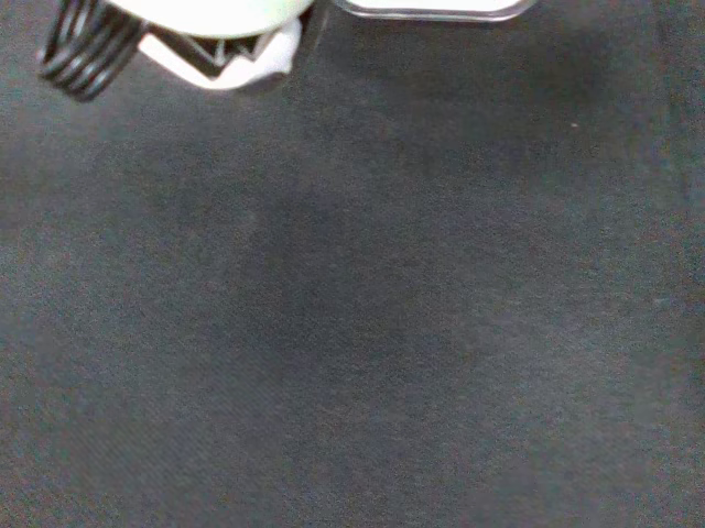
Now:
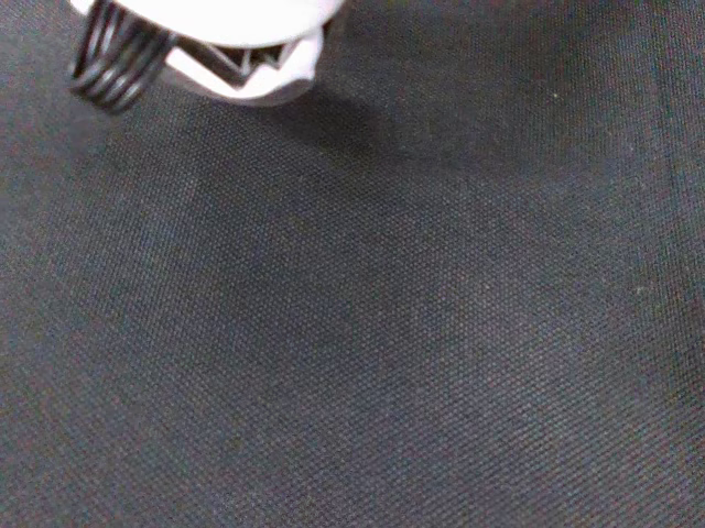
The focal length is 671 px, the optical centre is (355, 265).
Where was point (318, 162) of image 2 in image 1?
[361, 195]
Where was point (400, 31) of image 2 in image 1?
[429, 73]
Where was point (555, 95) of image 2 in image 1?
[574, 125]
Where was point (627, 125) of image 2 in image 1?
[642, 150]
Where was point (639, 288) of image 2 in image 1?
[659, 300]
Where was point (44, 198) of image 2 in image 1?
[123, 237]
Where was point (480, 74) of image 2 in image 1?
[504, 108]
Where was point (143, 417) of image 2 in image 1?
[218, 426]
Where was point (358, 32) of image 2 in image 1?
[391, 75]
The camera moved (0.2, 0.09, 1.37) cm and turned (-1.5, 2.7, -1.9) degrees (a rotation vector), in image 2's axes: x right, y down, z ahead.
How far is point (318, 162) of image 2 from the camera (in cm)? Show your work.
Same point in image 1: (361, 195)
Lens distortion: small
Corrected for the turn = (361, 195) rotated by (1.5, -2.7, 1.9) degrees = (332, 177)
Shift in y = 177 - 162 = 15 px
Pixels from centre = 177 - 265 = -88 px
Depth = (focal length × move down - pixels from centre × move ahead) / shift = (671 × 0.09 - (-88) × 1.37) / 15 = (60.39 - (-120.56)) / 15 = 180.95 / 15 = 12.1 cm
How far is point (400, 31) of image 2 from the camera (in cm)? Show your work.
Same point in image 1: (429, 73)
Lens distortion: small
Corrected for the turn = (429, 73) rotated by (1.5, -2.7, 1.9) degrees = (404, 57)
Shift in y = 57 - 31 = 26 px
Pixels from centre = 57 - 265 = -208 px
Depth = (focal length × move down - pixels from centre × move ahead) / shift = (671 × 0.09 - (-208) × 1.37) / 26 = (60.39 - (-284.96)) / 26 = 345.35 / 26 = 13.3 cm
